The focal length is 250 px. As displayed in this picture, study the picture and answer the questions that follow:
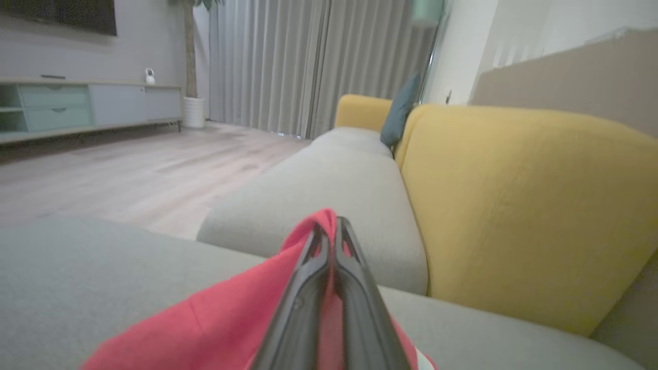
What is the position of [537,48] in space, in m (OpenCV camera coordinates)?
(1.159, -0.873, 1.350)

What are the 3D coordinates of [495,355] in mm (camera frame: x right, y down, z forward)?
(209, 189, 309)

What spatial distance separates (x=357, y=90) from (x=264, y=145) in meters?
1.535

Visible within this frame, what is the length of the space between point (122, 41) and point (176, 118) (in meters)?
0.817

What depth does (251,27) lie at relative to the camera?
337.2 centimetres

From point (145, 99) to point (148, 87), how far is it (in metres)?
0.122

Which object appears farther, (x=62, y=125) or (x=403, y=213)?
(x=62, y=125)

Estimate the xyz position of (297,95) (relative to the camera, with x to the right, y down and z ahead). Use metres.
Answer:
(-0.450, -1.567, 3.594)

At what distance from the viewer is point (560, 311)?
0.454 meters

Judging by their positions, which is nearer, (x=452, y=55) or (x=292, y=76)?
(x=452, y=55)

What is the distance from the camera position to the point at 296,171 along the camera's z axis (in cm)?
92.1

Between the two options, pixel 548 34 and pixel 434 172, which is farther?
pixel 548 34

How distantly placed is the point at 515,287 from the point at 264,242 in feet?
1.656

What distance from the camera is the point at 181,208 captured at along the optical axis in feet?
4.227

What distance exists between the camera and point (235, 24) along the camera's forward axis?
3.387 metres

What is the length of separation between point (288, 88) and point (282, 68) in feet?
0.875

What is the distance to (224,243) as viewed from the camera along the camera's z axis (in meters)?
0.580

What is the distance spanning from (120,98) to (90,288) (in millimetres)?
2535

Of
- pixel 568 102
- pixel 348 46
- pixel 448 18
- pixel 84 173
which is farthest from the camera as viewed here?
pixel 348 46

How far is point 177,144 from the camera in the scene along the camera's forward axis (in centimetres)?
239.0

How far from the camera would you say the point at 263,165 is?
2183mm

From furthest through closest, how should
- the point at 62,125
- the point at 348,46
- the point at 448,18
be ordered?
1. the point at 348,46
2. the point at 448,18
3. the point at 62,125

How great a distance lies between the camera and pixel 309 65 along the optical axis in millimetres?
3399
